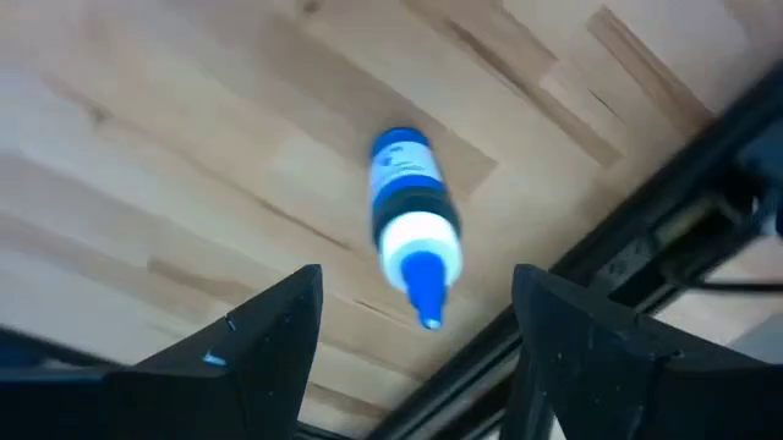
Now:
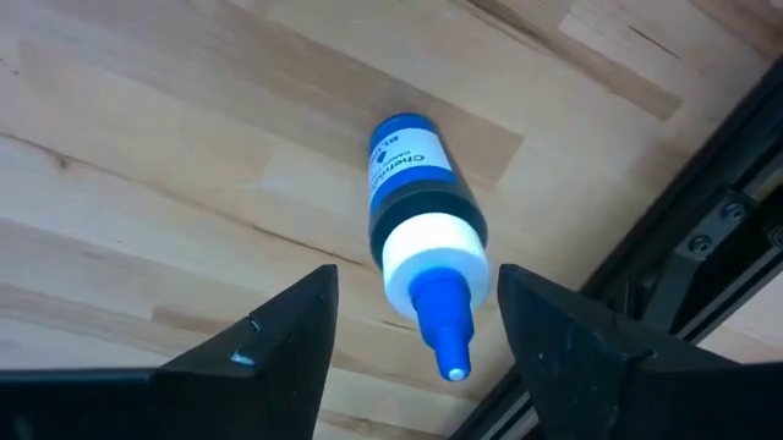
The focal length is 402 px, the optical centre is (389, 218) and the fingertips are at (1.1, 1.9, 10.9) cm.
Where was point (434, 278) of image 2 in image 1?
[421, 259]
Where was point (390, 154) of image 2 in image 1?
[395, 161]
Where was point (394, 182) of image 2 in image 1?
[397, 184]
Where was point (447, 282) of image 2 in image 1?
[431, 263]
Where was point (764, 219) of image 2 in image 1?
[665, 259]
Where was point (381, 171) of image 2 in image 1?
[386, 173]
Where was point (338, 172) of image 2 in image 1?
[341, 166]
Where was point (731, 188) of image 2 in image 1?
[646, 230]
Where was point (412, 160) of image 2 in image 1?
[413, 169]
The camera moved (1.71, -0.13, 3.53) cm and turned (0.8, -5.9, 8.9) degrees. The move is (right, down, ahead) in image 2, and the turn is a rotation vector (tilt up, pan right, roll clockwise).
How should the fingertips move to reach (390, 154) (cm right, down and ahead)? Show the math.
Same point in image 1: (395, 161)
Lens distortion: small
Corrected for the turn = (395, 161) rotated by (-0.8, 5.9, -8.9) degrees = (428, 163)
Shift in x = 428 - 390 = 38 px
Pixels from centre = 428 - 389 = 39 px
Depth = (focal length × move right - pixels from centre × move ahead) / shift = (402 × 1.71 - 39 × 3.53) / 38 = (687.42 - 137.67) / 38 = 549.75 / 38 = 14.5 cm
Right of the camera = (x - centre x) × depth / focal length = (390 - 389) × 14.5 / 402 = 0.0 cm
Down from the camera = (y - centre y) × depth / focal length = (154 - 218) × 14.5 / 402 = -2.3 cm
From the fingertips = (right, down, depth) - fingertips = (0.0, -2.3, 14.5) - (1.1, 1.9, 10.9) = (-1.1, -4.2, 3.6) cm
Between the fingers? no
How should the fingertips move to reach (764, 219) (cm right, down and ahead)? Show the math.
Same point in image 1: (665, 259)
Lens distortion: small
Corrected for the turn = (665, 259) rotated by (-0.8, 5.9, -8.9) degrees = (735, 218)
Shift in x = 735 - 764 = -29 px
Pixels from centre = 735 - 389 = 346 px
Depth = (focal length × move right - pixels from centre × move ahead) / shift = (402 × 1.71 - 346 × 3.53) / (-29) = (687.42 - 1221.38) / (-29) = -533.96 / (-29) = 18.4 cm
Right of the camera ≈ 17.4 cm
Down from the camera ≈ 0.0 cm
From the fingertips = (right, down, depth) - fingertips = (17.4, 0.0, 18.4) - (1.1, 1.9, 10.9) = (16.3, -1.9, 7.5) cm
Between the fingers? no
